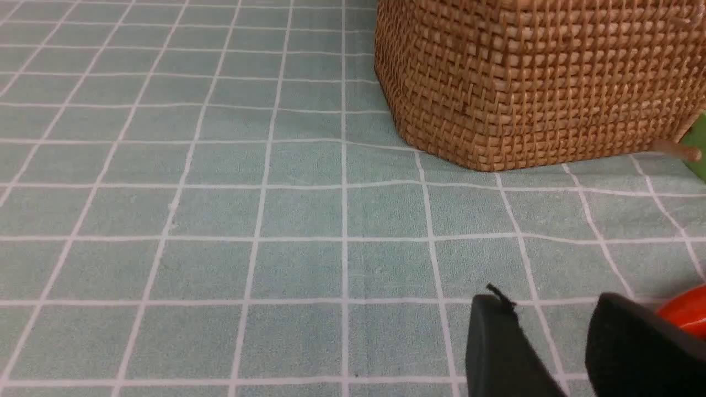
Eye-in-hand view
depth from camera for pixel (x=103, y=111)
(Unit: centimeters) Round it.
Around 35 cm.

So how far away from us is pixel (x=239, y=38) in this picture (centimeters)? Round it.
About 43 cm from the camera.

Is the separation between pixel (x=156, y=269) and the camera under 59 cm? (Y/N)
Y

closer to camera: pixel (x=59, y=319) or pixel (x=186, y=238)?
The nearer one is pixel (x=59, y=319).

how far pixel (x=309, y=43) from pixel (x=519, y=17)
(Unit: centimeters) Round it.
Looks like 22 cm.

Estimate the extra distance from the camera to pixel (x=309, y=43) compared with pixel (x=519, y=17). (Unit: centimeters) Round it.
I'd say 18 cm.

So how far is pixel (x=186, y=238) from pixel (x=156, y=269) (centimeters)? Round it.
Looks like 2 cm.

